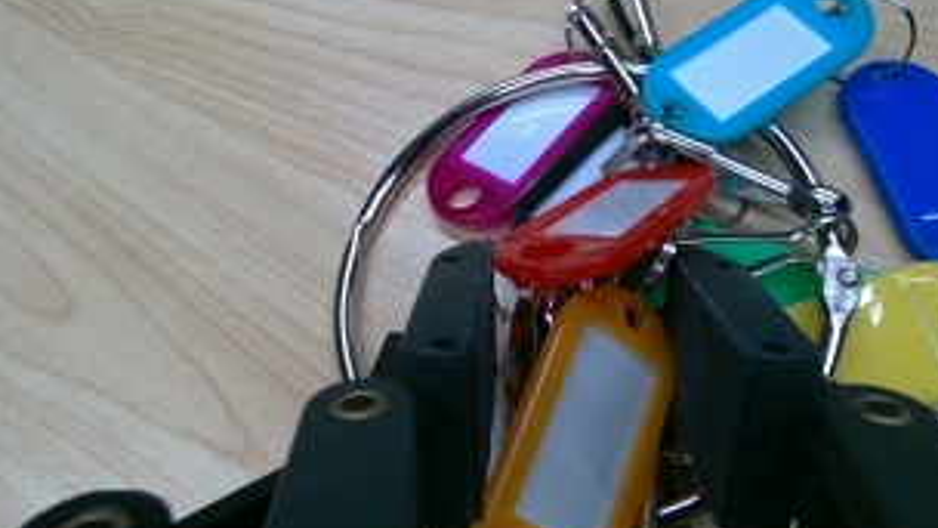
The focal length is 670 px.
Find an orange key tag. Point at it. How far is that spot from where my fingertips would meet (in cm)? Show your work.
Where the fingertips would meet: at (578, 329), depth ≈ 11.2 cm
Orange key tag: at (575, 464), depth ≈ 8.1 cm
Forward = object depth − fingertip depth = 8.1 − 11.2 = -3.1 cm
Right of the fingertips ≈ -0.3 cm
Down from the fingertips ≈ 1.4 cm
Straight-line distance = √(forward² + right² + down²) = √((-3.1)² + (-0.3)² + 1.4²) = 3.4 cm
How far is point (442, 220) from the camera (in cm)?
12.8
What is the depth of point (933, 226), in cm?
11.6
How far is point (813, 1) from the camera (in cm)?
12.5
